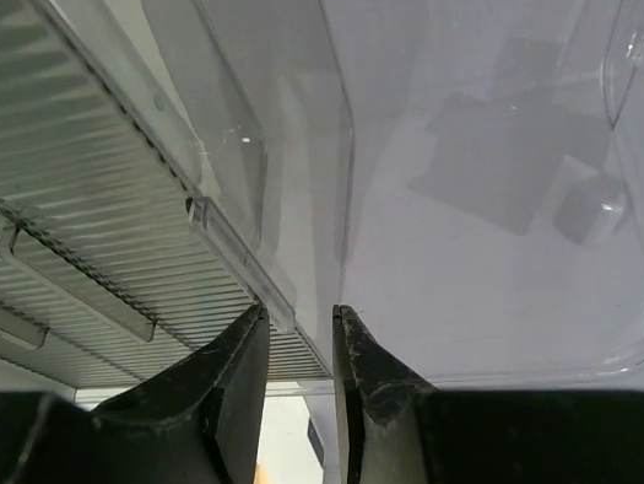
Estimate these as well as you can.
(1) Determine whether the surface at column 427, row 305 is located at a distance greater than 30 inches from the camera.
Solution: no
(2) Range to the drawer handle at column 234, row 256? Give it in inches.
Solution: That's 5.1 inches.
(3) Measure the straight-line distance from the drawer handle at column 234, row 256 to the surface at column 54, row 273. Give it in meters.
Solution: Approximately 0.059 meters.
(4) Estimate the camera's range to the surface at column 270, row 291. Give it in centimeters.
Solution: The camera is 14.8 centimeters from the surface at column 270, row 291.
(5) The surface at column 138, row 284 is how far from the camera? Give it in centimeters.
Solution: I'd estimate 14.9 centimeters.
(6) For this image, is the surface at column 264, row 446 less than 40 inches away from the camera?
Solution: yes
